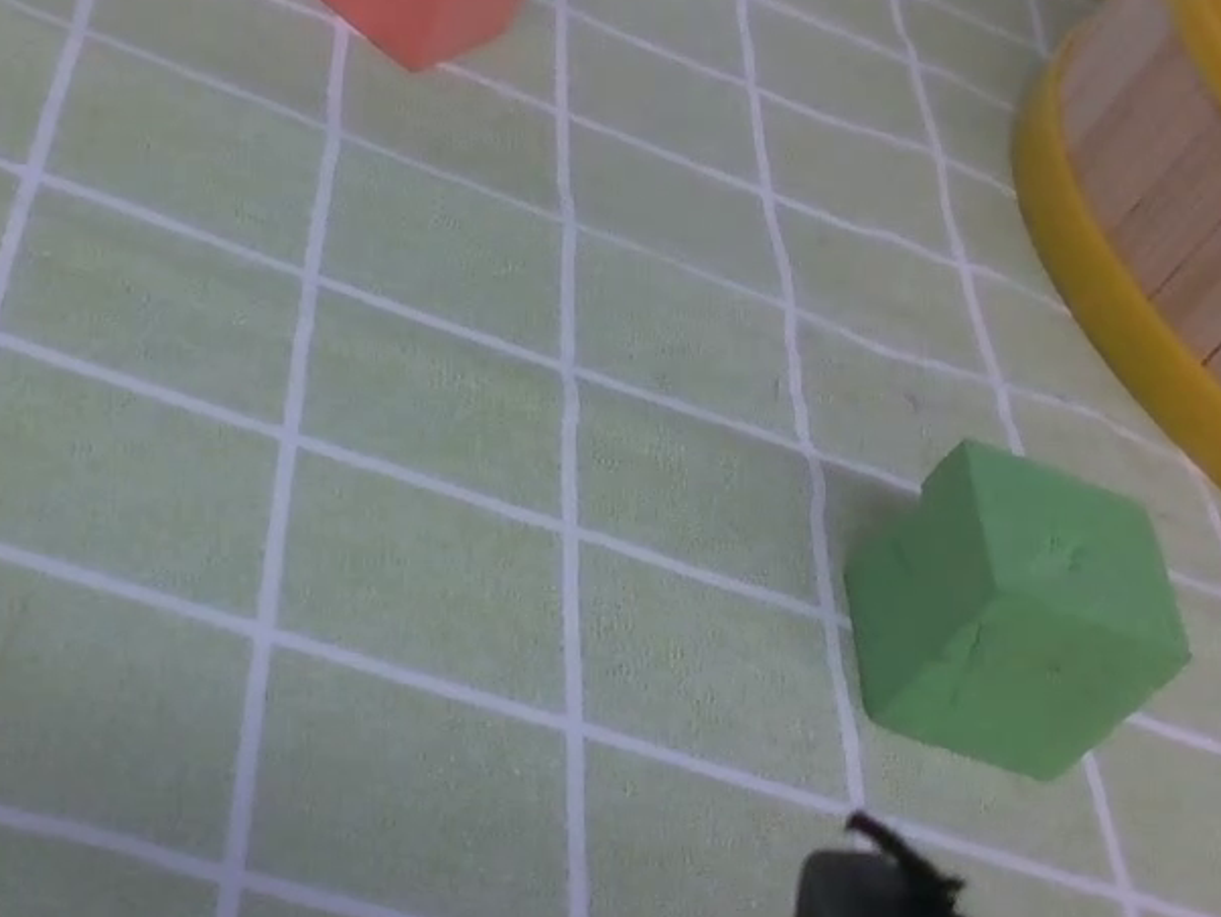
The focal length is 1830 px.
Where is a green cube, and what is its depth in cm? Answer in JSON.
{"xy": [1011, 611], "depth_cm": 27.4}
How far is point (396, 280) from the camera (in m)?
0.319
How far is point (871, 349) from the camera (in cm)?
36.6
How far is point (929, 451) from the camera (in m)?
0.351
